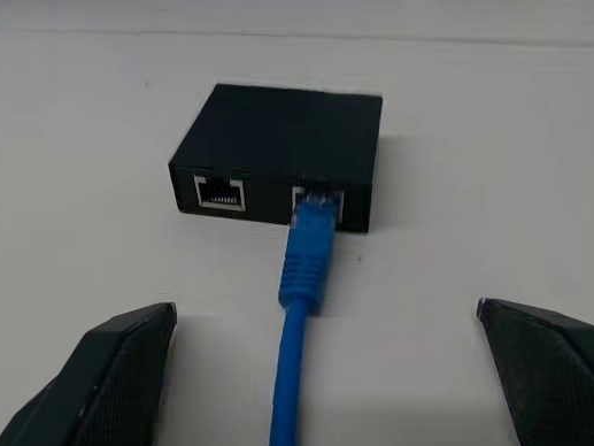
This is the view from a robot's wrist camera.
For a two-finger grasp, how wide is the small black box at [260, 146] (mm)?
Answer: About 55mm, judging by the image.
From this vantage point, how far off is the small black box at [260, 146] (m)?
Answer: 0.128m, roughly.
